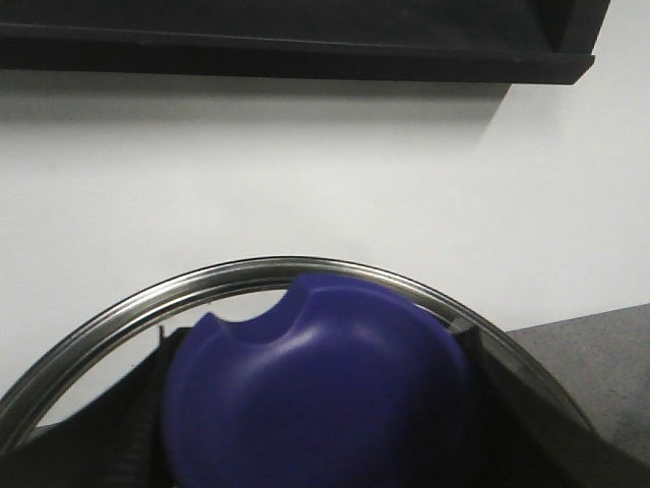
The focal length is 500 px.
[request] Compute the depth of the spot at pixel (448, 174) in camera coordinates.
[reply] Approx. 18.5 inches.
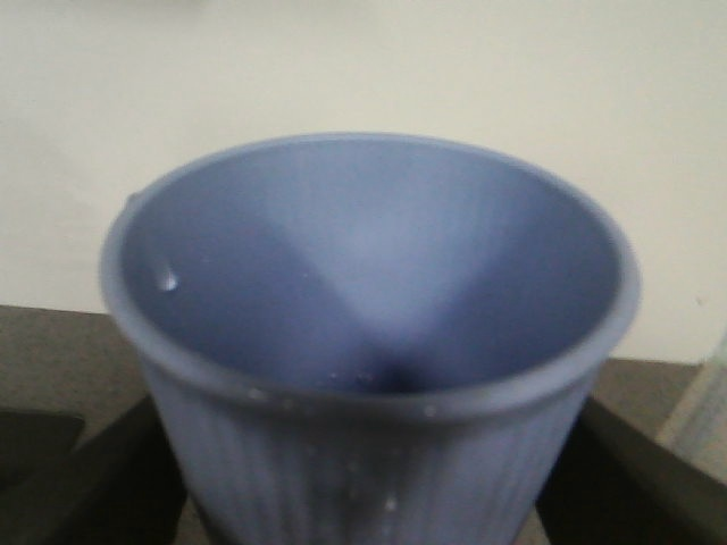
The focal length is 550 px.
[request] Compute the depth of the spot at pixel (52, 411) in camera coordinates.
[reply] Approx. 14.4 inches.
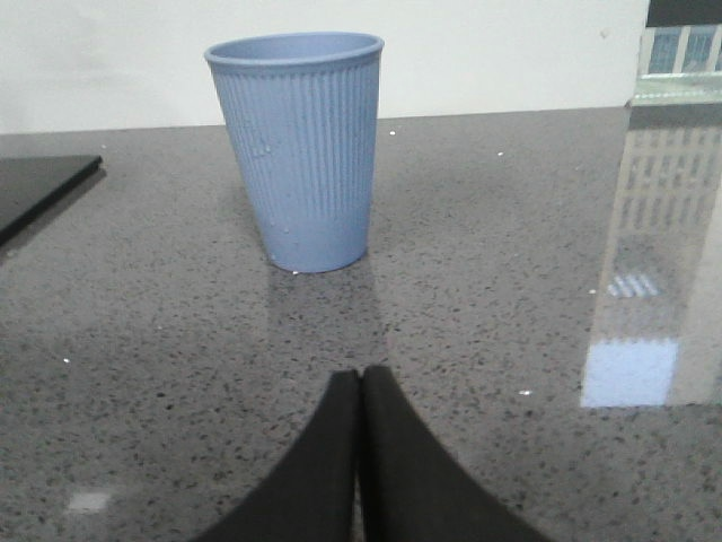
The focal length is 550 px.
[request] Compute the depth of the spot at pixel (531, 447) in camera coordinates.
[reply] Approx. 7.2 inches.
